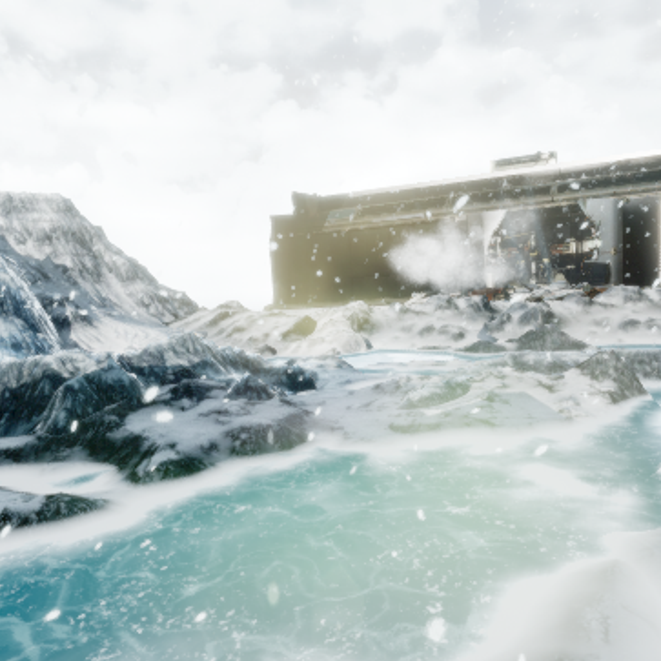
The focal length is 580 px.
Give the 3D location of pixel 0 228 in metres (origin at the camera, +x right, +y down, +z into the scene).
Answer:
(-11.06, -3.38, 20.21)

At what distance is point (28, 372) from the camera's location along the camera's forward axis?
7.61 m

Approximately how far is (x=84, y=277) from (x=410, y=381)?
15072 mm

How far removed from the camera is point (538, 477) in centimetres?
505

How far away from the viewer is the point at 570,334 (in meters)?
14.1

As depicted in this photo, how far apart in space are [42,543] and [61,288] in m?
16.2

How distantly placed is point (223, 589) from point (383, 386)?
4971 mm

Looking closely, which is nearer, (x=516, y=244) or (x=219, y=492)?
(x=219, y=492)

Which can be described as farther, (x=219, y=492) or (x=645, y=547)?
(x=219, y=492)

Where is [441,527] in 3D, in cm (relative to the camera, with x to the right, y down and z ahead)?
(91, 161, 465)

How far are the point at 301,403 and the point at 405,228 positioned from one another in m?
14.2

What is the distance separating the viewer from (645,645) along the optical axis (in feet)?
8.75

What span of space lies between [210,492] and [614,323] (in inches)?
467

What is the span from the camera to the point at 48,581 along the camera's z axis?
424 centimetres

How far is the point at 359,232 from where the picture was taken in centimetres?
2189

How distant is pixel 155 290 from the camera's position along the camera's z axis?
21457mm

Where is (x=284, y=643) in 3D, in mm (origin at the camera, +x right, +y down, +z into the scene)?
(-255, 1777, 3219)

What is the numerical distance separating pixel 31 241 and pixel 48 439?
1580cm

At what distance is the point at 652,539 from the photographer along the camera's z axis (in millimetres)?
3641

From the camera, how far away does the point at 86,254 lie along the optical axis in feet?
68.1

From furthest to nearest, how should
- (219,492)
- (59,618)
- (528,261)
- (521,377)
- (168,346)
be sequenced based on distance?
(528,261)
(168,346)
(521,377)
(219,492)
(59,618)

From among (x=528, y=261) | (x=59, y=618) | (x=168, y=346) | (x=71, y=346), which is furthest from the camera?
(x=528, y=261)

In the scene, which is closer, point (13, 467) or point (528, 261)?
point (13, 467)
